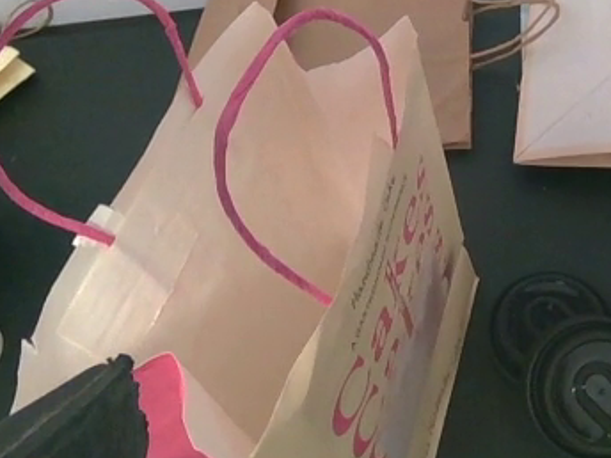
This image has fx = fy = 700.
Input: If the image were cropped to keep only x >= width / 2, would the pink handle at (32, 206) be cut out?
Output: Yes
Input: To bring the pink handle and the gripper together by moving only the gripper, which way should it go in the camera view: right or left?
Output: Left
